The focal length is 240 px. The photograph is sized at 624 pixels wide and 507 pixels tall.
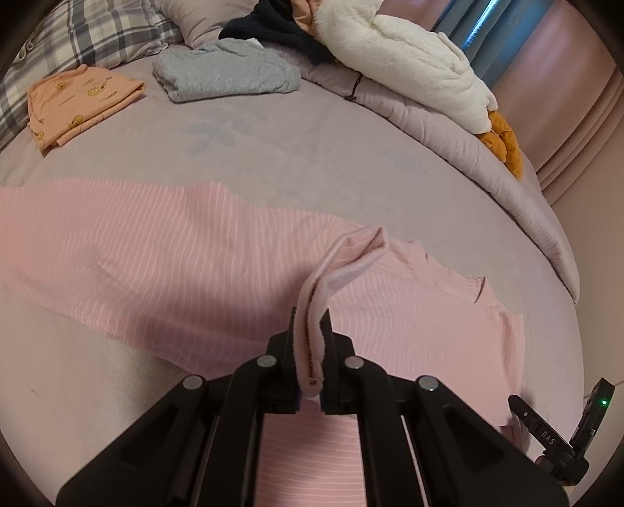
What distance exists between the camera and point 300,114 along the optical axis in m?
0.311

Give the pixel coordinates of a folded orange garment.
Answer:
(81,101)

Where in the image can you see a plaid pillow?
(78, 35)

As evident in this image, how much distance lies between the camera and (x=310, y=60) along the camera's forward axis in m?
0.374

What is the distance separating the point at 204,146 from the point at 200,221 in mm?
103

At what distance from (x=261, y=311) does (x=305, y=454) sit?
10.0 centimetres

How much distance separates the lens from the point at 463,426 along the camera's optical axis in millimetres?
43

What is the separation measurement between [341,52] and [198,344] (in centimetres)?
48.4

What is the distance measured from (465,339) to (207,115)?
392 mm

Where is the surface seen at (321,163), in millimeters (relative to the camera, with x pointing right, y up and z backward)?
(10, 105, -259)

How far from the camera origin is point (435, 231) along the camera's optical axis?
274 millimetres

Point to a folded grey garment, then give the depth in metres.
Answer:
[222, 70], 0.265 metres

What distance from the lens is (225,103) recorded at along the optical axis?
0.884ft

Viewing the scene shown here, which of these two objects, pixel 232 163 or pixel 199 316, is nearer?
pixel 199 316

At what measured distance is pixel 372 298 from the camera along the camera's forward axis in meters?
0.184

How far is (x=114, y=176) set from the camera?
0.515 ft

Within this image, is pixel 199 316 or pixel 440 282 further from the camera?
pixel 440 282

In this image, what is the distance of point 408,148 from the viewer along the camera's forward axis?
0.383 m

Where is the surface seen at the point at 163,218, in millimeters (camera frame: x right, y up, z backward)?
(-117, 29, -159)

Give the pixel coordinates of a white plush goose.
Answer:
(405, 51)

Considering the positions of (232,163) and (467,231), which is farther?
(467,231)
